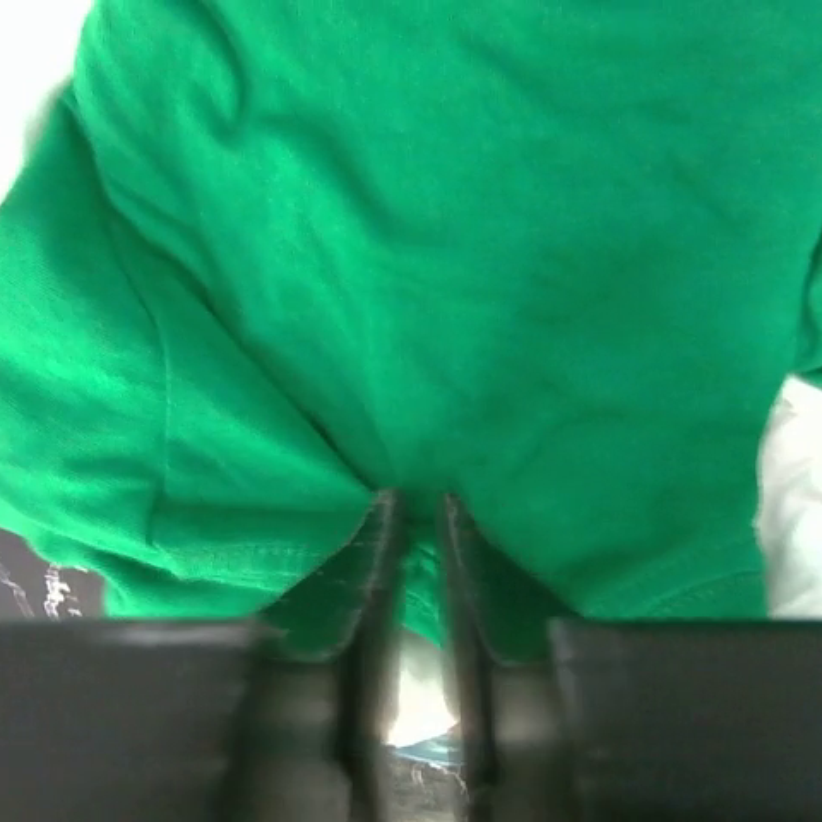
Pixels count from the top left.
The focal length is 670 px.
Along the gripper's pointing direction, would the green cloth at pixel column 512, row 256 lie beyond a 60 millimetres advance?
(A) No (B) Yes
A
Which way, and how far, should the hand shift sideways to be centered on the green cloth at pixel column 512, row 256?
right: 0.019 metres
